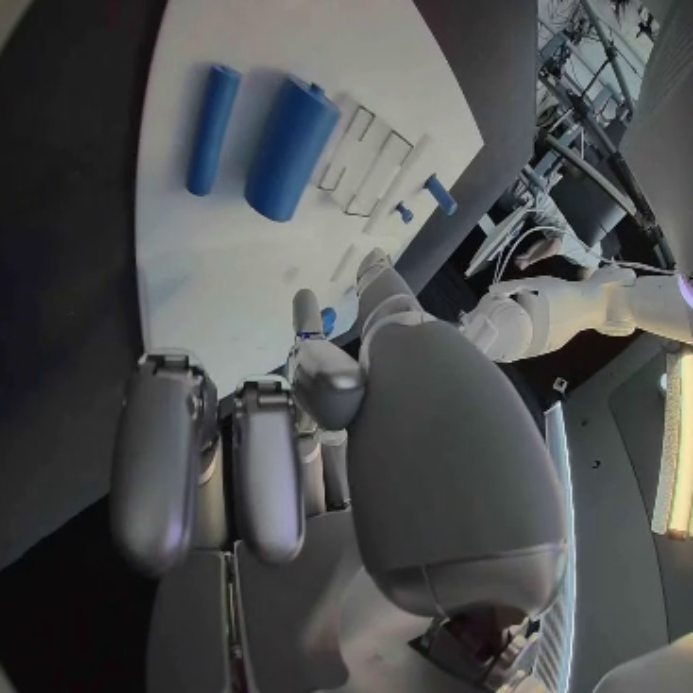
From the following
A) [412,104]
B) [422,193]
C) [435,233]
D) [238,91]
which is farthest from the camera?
[435,233]

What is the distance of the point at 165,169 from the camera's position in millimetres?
98

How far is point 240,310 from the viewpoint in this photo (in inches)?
9.10

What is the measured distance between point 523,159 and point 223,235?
683mm

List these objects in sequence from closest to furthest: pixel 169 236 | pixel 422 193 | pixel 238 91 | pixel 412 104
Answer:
pixel 238 91
pixel 169 236
pixel 412 104
pixel 422 193

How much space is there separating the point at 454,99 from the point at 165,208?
0.838 ft

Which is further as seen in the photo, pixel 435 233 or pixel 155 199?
pixel 435 233

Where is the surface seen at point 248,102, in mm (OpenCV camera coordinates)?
(-52, -100, 104)

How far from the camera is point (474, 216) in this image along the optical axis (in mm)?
581

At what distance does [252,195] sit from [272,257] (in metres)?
0.08

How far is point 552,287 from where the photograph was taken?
0.34 metres

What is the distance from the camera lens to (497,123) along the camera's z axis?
0.912 feet

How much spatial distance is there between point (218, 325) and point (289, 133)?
6.24 inches

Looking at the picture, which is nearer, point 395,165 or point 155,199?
point 155,199

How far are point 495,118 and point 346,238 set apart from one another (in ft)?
0.86

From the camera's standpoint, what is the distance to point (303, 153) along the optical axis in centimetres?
11.7

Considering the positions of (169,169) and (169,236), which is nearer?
(169,169)

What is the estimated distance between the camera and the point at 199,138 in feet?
0.30

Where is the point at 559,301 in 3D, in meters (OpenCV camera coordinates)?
(0.362, -0.067, 0.338)

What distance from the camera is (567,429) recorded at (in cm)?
193.2

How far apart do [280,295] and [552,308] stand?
0.42 meters

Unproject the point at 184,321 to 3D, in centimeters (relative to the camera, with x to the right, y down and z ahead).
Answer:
(-13.1, -1.7, 18.3)

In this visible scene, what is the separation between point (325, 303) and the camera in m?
0.36
